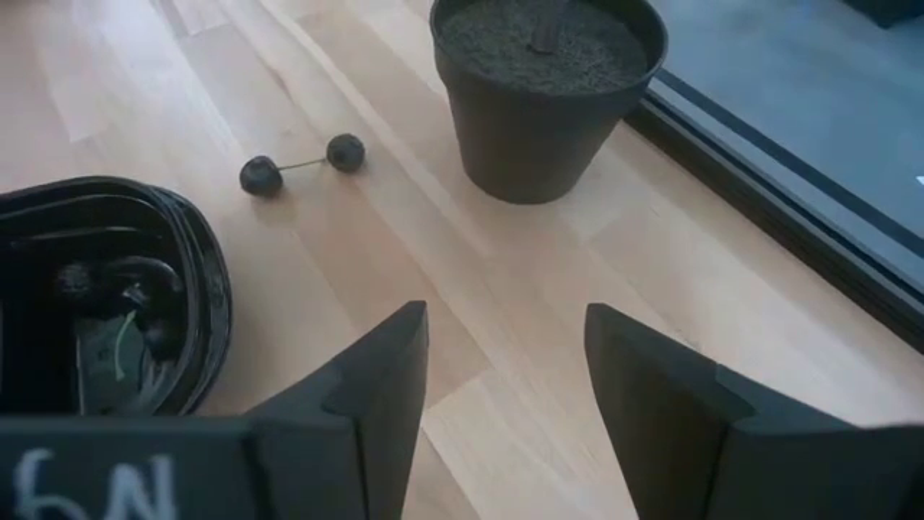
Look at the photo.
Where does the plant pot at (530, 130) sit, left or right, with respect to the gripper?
right

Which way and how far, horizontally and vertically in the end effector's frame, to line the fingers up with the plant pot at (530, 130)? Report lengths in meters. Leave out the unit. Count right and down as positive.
(0.023, -0.034)

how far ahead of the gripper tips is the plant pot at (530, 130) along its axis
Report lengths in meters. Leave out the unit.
0.146

